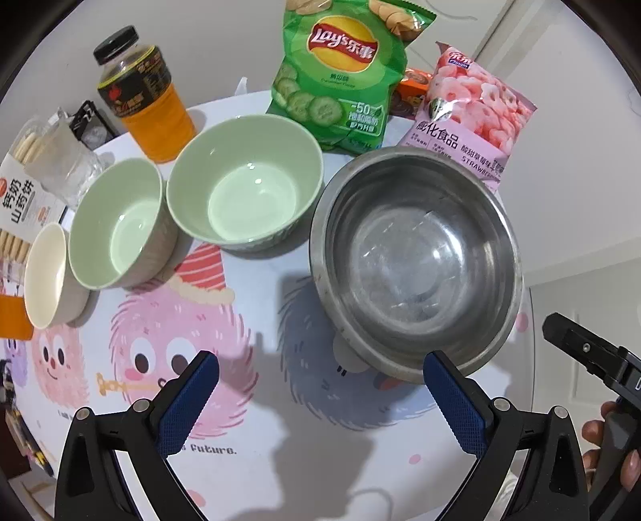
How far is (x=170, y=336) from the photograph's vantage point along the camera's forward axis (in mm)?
189

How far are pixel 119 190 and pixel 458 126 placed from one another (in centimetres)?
33.3

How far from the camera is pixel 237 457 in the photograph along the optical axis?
0.175 meters

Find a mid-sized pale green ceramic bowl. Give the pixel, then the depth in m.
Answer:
(118, 225), 0.197 m

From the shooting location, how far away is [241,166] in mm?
210

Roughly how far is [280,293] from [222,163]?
0.430ft

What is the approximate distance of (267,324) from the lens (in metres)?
0.199

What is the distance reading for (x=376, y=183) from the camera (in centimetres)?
19.0

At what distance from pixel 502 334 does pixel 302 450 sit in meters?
0.197

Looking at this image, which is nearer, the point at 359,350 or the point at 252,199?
the point at 359,350

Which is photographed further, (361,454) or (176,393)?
(361,454)

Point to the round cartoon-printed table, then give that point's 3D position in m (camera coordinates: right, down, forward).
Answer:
[248, 400], at (-0.063, 0.102, 0.186)

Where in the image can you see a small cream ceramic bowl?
(45, 277)

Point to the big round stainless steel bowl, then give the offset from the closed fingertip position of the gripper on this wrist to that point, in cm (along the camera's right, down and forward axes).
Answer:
(417, 260), offset (8.9, -5.3, 8.8)

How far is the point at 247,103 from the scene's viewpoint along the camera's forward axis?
23.6 centimetres

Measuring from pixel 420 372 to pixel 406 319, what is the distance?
6.7 cm

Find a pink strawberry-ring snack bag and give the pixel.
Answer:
(469,116)

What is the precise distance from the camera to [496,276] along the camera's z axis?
184 millimetres

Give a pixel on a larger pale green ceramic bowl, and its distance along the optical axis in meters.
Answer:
(244, 182), 0.213 meters

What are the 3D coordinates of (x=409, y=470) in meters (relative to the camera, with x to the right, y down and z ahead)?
(0.089, 0.193, 0.184)

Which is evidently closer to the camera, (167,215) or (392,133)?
(167,215)

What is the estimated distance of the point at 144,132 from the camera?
0.161 meters

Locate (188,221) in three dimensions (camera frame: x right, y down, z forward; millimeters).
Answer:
(-99, -44, 160)
